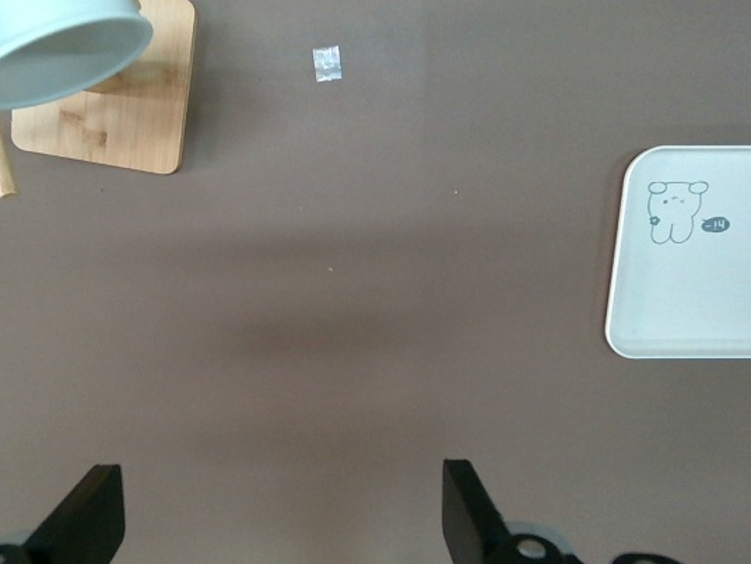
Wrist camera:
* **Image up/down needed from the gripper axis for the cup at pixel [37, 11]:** up
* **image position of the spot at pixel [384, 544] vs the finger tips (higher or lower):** lower
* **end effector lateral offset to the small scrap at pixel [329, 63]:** right 1.8 centimeters
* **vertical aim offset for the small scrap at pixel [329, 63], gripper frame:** up 22.4 centimeters
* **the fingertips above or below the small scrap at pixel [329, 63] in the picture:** below
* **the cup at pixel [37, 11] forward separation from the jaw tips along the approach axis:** 8.4 centimeters
